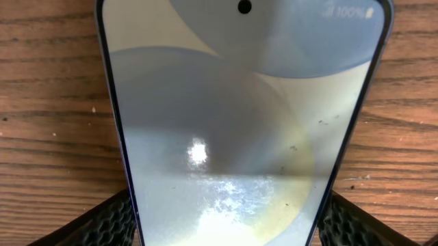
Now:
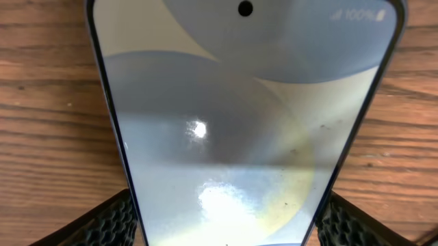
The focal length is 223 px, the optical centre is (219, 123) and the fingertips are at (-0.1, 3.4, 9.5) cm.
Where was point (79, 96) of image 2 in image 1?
[65, 126]
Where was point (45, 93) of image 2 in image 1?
[29, 124]
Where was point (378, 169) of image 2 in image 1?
[361, 191]
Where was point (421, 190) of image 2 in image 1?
[404, 210]
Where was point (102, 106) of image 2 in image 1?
[88, 135]
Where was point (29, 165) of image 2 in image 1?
[12, 193]
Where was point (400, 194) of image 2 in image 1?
[383, 214]
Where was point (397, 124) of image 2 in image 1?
[376, 148]
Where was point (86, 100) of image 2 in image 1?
[71, 130]
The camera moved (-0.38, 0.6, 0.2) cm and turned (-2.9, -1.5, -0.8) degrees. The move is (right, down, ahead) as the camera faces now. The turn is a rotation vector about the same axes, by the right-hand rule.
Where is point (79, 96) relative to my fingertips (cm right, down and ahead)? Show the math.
In image 1: (65, 126)
Lens distortion: small
Without the rotation = (65, 126) rotated by (2.9, 1.5, 0.8) degrees = (73, 113)
Parallax in y = 113 - 96 = 17 px
Pixels from centre = 113 - 123 = -10 px
Depth = (focal length × move down - pixels from centre × move ahead) / parallax = (223 × 0.6 - (-10) × 0.2) / 17 = (133.8 - (-2)) / 17 = 135.8 / 17 = 8.0 cm
Right of the camera = (x - centre x) × depth / focal length = (79 - 219) × 8.0 / 223 = -5.0 cm
Down from the camera = (y - centre y) × depth / focal length = (96 - 123) × 8.0 / 223 = -1.0 cm
Offset = (right, down, depth) - fingertips = (-5.0, -1.0, 8.0) - (-0.1, 3.4, 9.5) = (-4.9, -4.4, -1.5) cm
Between the fingers? no
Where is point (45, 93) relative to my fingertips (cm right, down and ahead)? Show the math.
In image 1: (29, 124)
Lens distortion: small, but the parallax is too slight for a reliable depth
Depth by eye ≈ 7.8 cm
Right of the camera = (x - centre x) × depth / focal length = (45 - 219) × 7.8 / 223 = -6.1 cm
Down from the camera = (y - centre y) × depth / focal length = (93 - 123) × 7.8 / 223 = -1.0 cm
Offset = (right, down, depth) - fingertips = (-6.1, -1.0, 7.8) - (-0.1, 3.4, 9.5) = (-6.0, -4.4, -1.7) cm
Between the fingers? no
